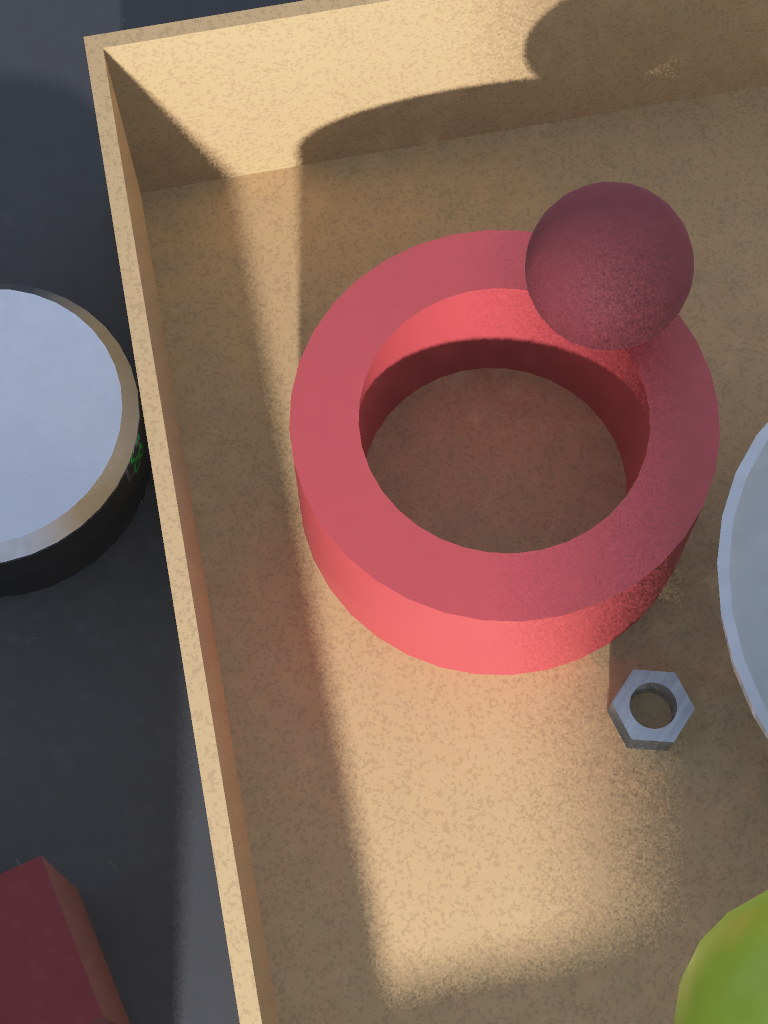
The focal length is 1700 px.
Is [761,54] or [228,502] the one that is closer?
[228,502]

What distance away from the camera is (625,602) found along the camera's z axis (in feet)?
1.437

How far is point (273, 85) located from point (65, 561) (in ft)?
0.487

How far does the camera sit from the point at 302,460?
44.0cm

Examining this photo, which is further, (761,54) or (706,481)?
(761,54)

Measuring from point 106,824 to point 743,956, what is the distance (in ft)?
0.617

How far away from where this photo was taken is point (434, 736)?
1.515 ft

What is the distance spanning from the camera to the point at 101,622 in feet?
1.567

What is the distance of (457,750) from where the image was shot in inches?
18.12

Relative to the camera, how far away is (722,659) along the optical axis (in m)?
0.469

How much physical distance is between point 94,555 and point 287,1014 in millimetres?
135

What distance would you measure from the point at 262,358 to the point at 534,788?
5.90 inches

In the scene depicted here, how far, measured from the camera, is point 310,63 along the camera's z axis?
48.2 cm

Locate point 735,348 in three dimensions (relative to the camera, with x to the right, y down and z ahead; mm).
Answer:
(104, -48, 504)

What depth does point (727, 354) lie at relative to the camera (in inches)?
19.82

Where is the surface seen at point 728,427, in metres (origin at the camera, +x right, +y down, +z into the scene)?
(0.100, -0.025, 0.495)

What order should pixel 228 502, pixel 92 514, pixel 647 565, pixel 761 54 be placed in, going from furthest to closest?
pixel 761 54, pixel 228 502, pixel 92 514, pixel 647 565
